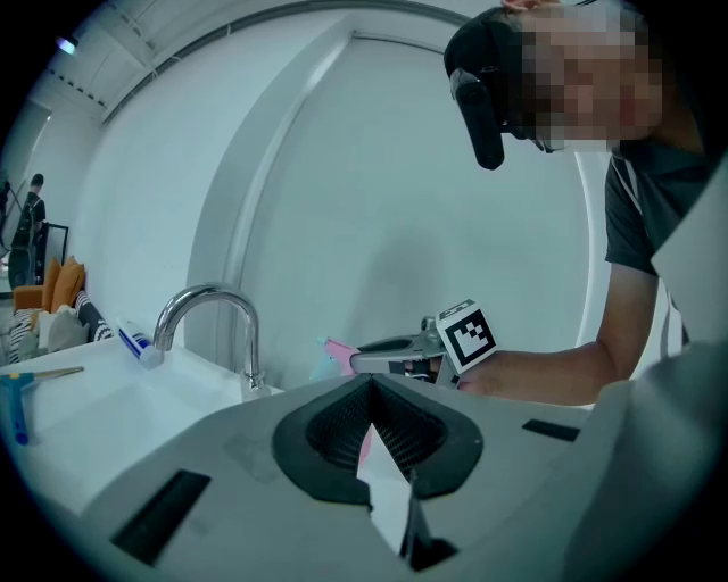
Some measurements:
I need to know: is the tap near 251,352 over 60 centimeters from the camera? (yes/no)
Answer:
no
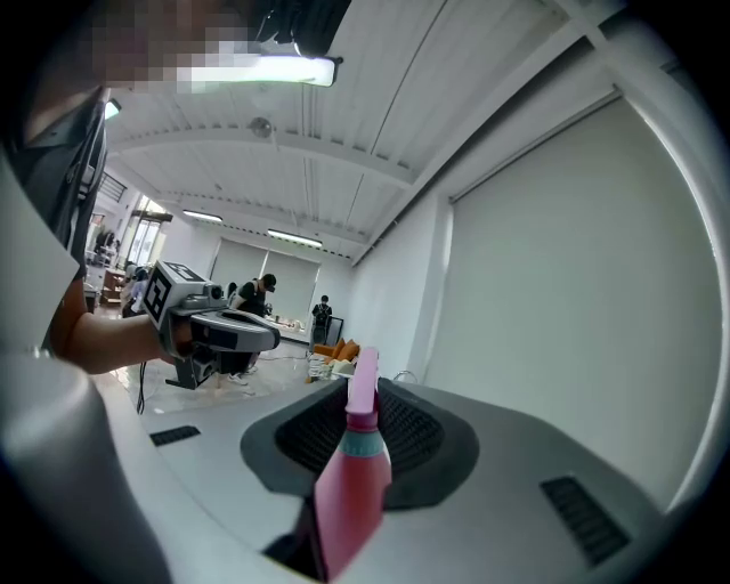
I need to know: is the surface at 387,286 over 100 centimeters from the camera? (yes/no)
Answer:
yes
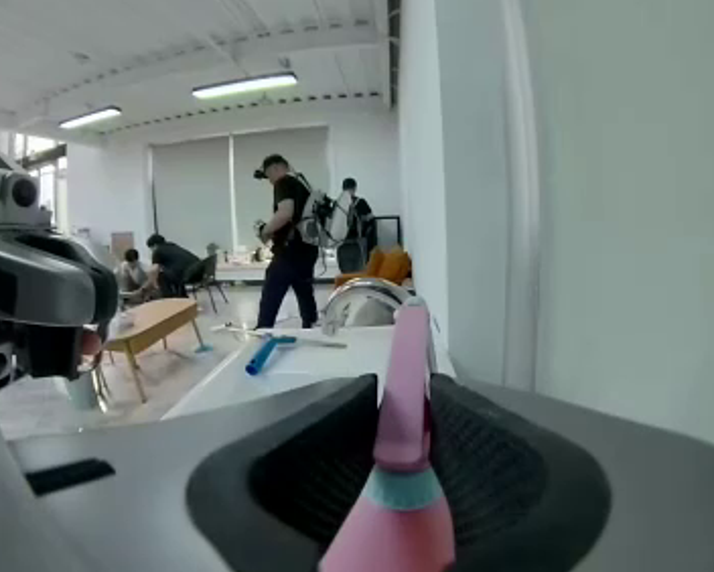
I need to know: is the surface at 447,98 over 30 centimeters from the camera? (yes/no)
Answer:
yes
